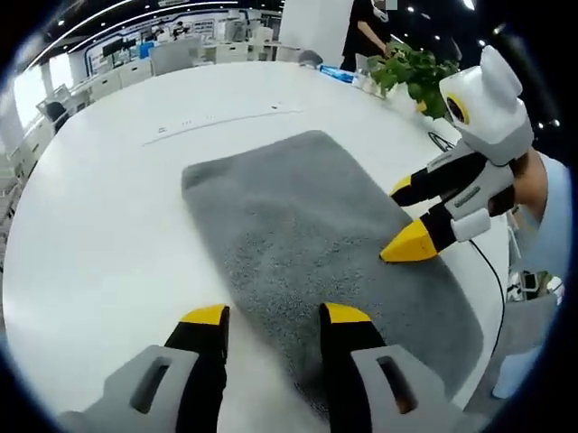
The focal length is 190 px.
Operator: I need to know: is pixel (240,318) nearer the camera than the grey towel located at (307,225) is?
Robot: Yes.
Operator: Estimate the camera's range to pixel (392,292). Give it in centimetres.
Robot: 12.0 centimetres.
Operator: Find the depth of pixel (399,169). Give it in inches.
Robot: 10.4 inches.
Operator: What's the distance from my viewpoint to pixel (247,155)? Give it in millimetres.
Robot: 187 millimetres.
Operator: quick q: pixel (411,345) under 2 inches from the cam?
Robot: No.
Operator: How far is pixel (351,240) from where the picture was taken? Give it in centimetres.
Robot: 14.0 centimetres.
